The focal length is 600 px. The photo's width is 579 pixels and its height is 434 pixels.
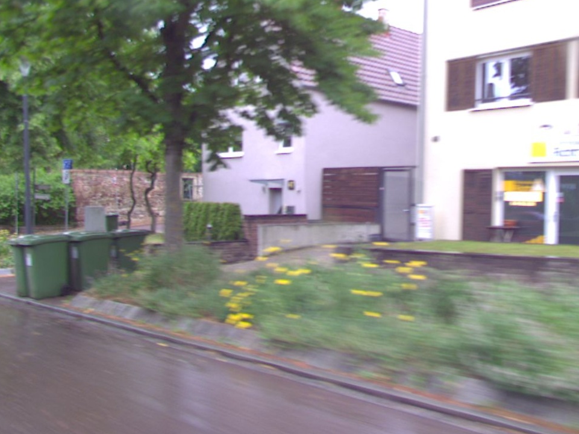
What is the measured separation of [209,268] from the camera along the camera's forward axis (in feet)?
29.6

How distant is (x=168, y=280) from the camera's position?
9.40 meters

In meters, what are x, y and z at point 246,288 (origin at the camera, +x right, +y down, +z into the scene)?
(-0.53, 0.92, 8.22)

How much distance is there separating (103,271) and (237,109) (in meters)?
3.57

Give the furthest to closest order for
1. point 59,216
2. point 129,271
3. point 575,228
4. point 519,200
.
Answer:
point 59,216
point 519,200
point 575,228
point 129,271

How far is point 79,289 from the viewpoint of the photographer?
11577 millimetres

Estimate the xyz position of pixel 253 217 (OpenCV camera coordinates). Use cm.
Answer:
(-108, 1, 1949)

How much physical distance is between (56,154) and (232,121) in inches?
419

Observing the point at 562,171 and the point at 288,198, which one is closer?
the point at 562,171

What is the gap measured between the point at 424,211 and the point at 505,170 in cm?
258

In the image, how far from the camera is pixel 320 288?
25.0 ft

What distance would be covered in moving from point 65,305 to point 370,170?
11.2 meters

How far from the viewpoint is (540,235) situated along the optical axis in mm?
13902

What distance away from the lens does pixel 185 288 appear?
900 centimetres

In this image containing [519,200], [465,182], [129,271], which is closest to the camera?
[129,271]

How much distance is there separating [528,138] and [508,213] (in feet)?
6.45

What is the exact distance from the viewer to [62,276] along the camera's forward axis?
11.3 m

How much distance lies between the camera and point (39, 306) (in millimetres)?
10559

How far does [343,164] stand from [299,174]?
1.91 metres

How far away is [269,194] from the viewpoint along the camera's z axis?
22.6 meters

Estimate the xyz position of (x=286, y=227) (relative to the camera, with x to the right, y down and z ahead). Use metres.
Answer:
(-0.04, 0.29, 16.70)

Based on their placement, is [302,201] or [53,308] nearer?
[53,308]

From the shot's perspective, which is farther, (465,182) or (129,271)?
(465,182)
